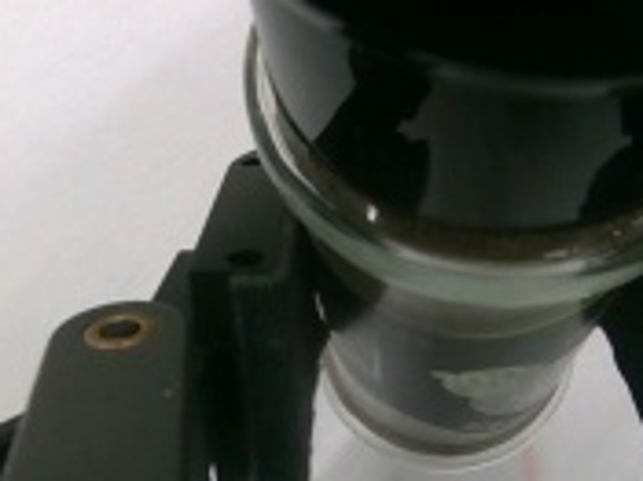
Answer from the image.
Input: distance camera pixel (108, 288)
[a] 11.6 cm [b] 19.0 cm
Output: b
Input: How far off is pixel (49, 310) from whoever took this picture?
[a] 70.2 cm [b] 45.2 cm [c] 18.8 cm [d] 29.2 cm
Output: c
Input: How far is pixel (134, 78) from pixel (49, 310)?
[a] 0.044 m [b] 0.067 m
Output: b
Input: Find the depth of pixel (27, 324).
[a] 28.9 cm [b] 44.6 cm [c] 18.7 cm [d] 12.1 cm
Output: c
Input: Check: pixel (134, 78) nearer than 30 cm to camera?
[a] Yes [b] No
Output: a
